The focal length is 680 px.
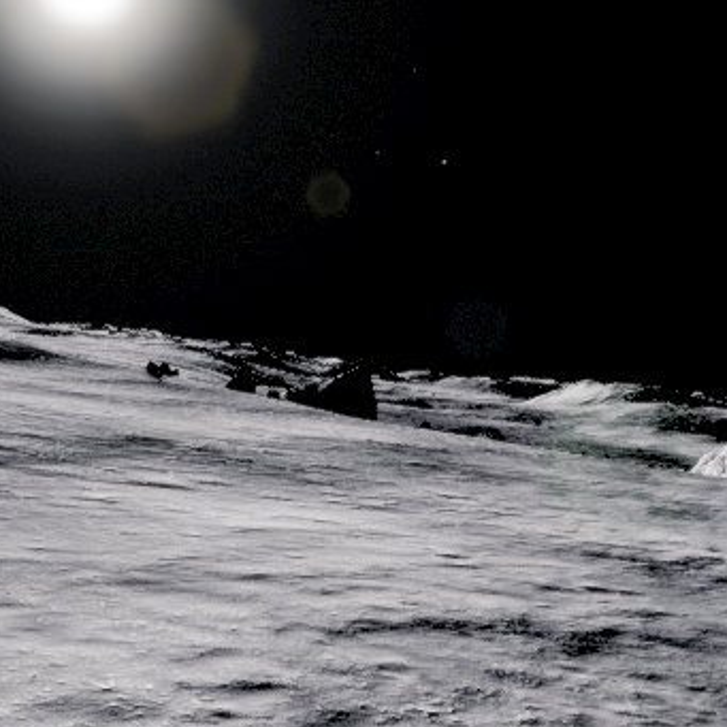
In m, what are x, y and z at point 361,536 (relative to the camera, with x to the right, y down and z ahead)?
(0.00, 4.20, 18.16)

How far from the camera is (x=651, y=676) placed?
10641mm

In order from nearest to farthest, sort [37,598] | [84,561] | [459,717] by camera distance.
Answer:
[459,717], [37,598], [84,561]

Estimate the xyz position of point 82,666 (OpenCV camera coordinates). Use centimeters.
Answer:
(-313, 330, 849)

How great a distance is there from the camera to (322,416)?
62.4 meters

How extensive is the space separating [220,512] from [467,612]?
842 cm

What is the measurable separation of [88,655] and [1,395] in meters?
37.7

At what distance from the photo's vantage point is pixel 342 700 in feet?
27.7

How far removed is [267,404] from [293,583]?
55096 millimetres

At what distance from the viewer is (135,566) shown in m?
12.9

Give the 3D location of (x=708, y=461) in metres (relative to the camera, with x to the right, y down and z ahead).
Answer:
(35.95, 9.76, 71.82)

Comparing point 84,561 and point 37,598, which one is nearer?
point 37,598

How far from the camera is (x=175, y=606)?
11.0 meters

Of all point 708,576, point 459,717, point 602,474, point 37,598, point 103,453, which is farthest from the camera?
point 602,474

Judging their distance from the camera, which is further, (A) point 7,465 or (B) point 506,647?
(A) point 7,465

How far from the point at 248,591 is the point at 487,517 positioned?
13536 millimetres

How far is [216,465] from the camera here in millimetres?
27529

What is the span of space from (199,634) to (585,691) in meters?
5.16

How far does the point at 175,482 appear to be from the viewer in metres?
22.8

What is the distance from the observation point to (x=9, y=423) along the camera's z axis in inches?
1221

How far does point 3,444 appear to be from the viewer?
1004 inches

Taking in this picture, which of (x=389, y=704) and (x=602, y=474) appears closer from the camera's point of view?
(x=389, y=704)

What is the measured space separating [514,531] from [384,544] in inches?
244
